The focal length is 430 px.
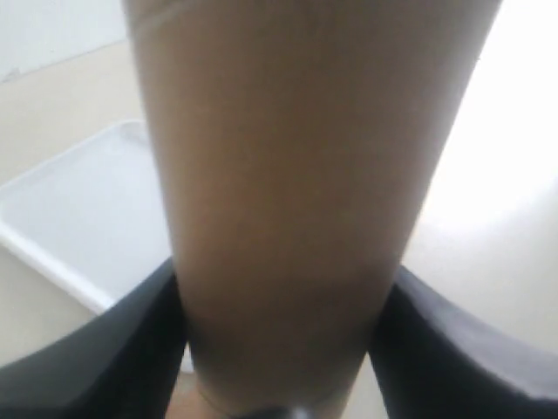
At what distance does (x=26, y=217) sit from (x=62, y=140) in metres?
0.12

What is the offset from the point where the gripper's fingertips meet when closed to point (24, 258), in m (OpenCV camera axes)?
(-0.201, 0.022, 0.223)

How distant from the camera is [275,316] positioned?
91 mm

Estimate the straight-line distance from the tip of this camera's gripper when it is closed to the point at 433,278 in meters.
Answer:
0.30

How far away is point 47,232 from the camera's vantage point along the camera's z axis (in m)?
0.36

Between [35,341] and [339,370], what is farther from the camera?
[35,341]

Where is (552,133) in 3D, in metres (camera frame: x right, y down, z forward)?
(0.377, -0.078, 0.595)

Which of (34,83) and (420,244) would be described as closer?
(420,244)

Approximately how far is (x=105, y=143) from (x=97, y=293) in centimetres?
19.3

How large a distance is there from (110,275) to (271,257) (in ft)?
0.96

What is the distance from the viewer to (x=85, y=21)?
1.884 ft

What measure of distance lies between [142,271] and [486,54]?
72.2cm

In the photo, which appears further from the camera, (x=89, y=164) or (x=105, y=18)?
(x=105, y=18)

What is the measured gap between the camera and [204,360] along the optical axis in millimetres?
66

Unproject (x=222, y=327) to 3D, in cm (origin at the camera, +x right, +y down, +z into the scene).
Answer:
(-1.0, 2.5, 7.8)

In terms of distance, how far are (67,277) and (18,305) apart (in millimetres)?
36

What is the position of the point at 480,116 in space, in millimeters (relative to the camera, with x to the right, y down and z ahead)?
(286, -103, 609)

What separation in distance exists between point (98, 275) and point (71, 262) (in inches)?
1.05

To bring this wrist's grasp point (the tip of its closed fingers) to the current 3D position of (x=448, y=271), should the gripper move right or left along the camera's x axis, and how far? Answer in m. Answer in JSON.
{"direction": "right", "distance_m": 0.151}

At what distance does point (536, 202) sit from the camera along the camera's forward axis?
0.48 m

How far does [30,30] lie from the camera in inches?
20.44

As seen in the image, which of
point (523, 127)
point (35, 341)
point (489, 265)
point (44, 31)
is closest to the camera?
point (35, 341)

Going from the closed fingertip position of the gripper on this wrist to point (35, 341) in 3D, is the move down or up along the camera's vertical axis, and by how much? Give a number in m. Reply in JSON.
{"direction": "down", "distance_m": 0.072}

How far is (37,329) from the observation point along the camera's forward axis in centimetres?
30.4

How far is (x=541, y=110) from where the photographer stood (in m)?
0.64

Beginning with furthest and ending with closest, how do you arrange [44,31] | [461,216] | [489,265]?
[44,31] > [461,216] > [489,265]

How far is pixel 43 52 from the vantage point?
1.801ft
